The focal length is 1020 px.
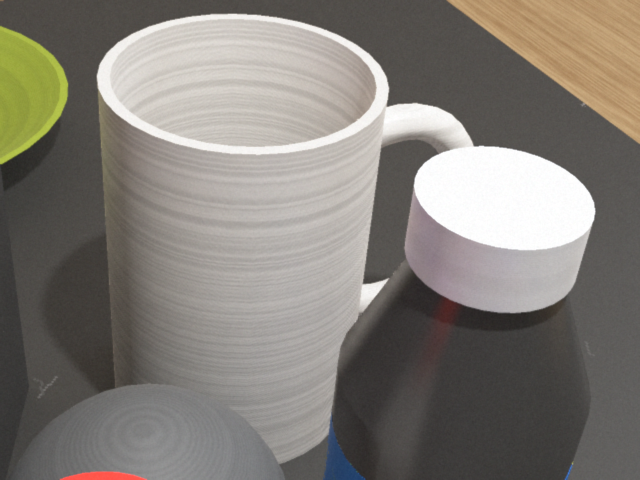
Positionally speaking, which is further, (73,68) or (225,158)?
(73,68)

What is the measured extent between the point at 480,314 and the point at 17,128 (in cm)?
28.4

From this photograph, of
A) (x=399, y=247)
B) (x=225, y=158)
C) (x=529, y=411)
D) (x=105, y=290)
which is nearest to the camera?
(x=529, y=411)

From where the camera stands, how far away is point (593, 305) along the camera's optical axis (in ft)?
1.19

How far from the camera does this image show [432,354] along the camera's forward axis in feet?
0.57

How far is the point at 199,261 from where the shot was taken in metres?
0.25

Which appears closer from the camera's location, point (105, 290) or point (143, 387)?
point (143, 387)

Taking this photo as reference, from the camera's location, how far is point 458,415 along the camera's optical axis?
17.4 cm

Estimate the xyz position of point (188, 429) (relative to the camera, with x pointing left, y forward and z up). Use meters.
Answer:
(0.028, 0.216, -0.040)

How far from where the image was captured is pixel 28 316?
336mm

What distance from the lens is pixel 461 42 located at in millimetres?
526

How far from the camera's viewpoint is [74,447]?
0.21 meters

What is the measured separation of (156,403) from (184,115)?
103 mm

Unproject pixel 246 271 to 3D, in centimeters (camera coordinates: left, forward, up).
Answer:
(1.8, 24.8, -0.8)

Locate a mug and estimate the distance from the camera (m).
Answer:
(245, 224), 0.239 m

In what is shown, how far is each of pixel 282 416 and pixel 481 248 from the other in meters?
0.14

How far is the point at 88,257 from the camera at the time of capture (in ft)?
1.19

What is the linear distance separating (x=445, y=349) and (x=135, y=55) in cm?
13.7
